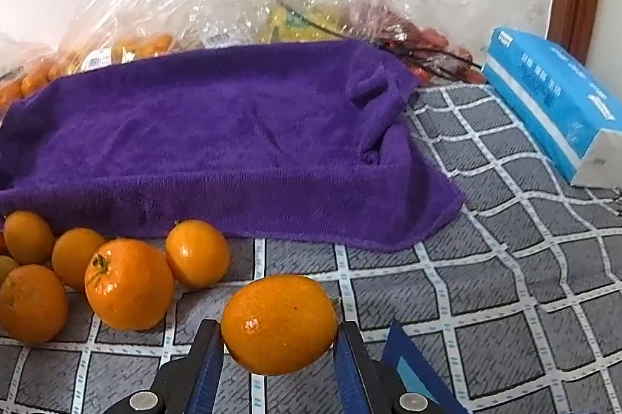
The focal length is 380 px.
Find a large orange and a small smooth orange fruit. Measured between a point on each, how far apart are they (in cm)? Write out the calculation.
Large orange: at (128, 276), depth ≈ 15.1 cm
Small smooth orange fruit: at (195, 249), depth ≈ 17.2 cm
Offset across the image ≈ 2.8 cm
Depth offset = 17.2 - 15.1 = 2.1 cm
Straight-line distance = √(offset across the image² + depth offset²) = √(2.8² + 2.1²) = 3.5 cm
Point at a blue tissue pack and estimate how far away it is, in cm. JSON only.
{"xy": [575, 120], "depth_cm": 18.9}
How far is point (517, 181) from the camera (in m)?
0.207
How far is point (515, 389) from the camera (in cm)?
12.6
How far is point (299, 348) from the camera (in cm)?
10.1
